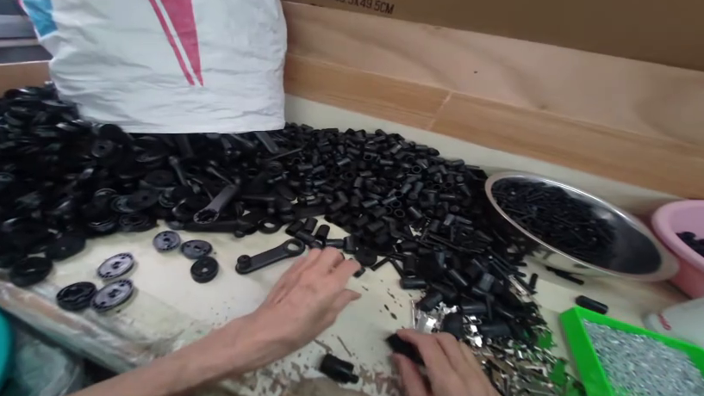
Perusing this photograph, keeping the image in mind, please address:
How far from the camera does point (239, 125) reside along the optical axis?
16.11 inches

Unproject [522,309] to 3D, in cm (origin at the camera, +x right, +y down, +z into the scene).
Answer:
(21.3, 18.2, 38.7)

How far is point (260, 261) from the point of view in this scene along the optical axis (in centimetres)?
36.6

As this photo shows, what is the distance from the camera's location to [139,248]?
1.158ft

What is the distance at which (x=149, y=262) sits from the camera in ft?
1.118

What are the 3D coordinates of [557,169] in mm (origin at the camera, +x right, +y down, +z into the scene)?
(421, -83, 579)

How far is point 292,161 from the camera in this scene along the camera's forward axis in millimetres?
500

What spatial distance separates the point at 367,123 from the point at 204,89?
36.5cm

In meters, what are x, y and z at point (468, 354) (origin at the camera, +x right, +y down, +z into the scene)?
(0.108, 0.193, 0.295)

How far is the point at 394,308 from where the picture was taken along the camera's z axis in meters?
0.369

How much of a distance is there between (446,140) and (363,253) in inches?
15.11

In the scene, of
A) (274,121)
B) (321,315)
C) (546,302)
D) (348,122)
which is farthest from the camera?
(348,122)

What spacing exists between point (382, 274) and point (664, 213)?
53.7 centimetres

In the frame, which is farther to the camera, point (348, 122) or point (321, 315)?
point (348, 122)

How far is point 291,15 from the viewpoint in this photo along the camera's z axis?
1.530 feet

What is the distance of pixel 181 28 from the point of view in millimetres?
293

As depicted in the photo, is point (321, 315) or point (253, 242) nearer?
point (321, 315)

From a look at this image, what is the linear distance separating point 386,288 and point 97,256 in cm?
37.1

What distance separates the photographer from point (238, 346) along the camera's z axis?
22.9cm

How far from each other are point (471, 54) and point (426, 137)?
22.1 centimetres

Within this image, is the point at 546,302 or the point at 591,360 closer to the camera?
the point at 591,360

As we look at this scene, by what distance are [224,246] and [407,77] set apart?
1.724 ft

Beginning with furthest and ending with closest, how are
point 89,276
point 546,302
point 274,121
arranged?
point 274,121 → point 546,302 → point 89,276
